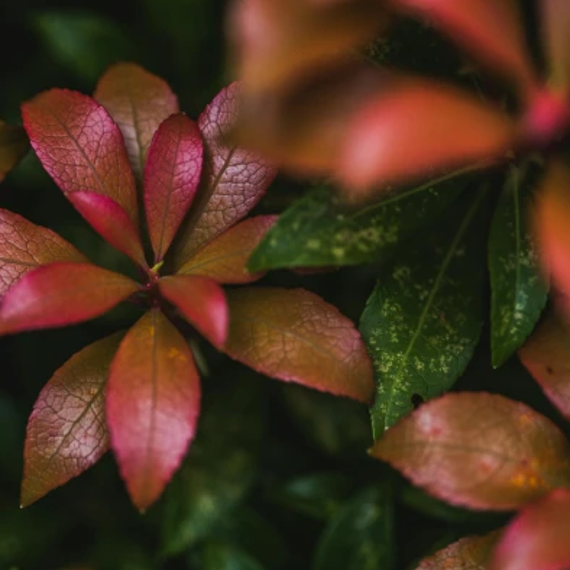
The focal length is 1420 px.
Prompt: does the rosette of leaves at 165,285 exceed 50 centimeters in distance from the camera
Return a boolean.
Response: False

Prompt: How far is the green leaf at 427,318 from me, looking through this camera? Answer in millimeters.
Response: ~358 millimeters.

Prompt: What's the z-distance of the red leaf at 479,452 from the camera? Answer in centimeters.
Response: ~33.6 centimeters.

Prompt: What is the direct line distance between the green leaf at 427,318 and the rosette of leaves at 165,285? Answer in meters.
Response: ~0.069 meters.

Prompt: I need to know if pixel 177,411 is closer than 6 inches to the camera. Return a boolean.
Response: False

